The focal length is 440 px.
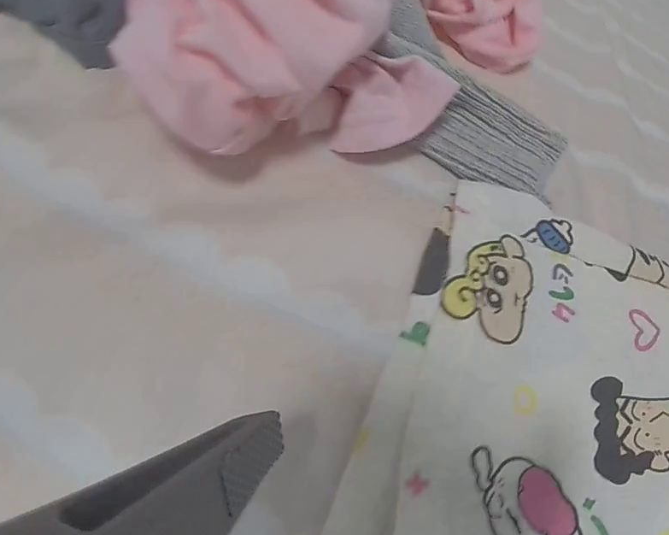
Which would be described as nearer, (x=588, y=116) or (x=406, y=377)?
(x=406, y=377)

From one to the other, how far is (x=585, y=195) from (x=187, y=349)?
20.9cm

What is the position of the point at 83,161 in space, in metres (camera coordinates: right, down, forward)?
(-0.110, -0.041, 0.185)

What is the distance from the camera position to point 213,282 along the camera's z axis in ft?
0.57

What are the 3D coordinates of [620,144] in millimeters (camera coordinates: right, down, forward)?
(191, -83, 249)

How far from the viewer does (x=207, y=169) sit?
0.631 ft

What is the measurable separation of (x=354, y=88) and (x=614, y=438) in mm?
190

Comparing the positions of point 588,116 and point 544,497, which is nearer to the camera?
point 544,497

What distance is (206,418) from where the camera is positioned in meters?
0.15

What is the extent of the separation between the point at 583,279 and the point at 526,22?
18.6 cm

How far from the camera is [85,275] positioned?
16.6 cm

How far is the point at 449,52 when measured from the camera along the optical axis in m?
0.26

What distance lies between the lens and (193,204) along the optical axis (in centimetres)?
18.4

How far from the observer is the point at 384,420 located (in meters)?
0.16

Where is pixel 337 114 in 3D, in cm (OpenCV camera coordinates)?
(-0.1, -6.9, 20.0)

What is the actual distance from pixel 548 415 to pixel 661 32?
496mm

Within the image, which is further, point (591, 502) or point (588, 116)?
point (588, 116)

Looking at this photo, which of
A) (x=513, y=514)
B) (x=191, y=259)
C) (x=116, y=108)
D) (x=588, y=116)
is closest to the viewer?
(x=513, y=514)

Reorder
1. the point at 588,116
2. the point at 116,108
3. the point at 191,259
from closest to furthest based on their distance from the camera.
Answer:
the point at 191,259 < the point at 116,108 < the point at 588,116

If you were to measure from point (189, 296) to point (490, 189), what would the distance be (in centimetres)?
13.4

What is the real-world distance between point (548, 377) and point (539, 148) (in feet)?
0.39

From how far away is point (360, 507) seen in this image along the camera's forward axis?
143 millimetres

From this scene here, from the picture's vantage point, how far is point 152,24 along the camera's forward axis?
155 millimetres
